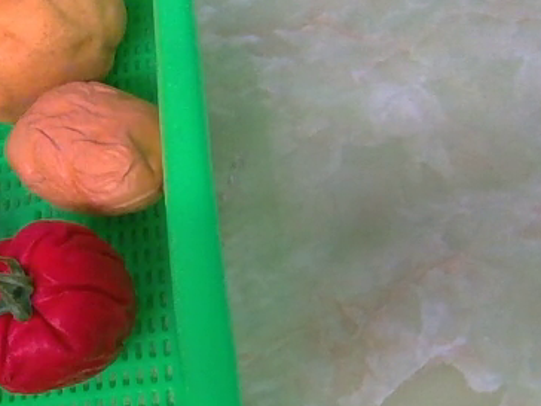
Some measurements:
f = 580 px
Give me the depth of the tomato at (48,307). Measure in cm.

21.0 cm

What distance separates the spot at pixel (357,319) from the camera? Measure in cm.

25.4 cm

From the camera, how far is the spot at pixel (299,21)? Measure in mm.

331 mm

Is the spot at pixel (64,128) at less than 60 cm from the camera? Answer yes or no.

yes

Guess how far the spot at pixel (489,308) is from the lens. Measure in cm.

24.6 cm

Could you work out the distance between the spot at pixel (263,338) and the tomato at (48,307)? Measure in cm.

9.6 cm

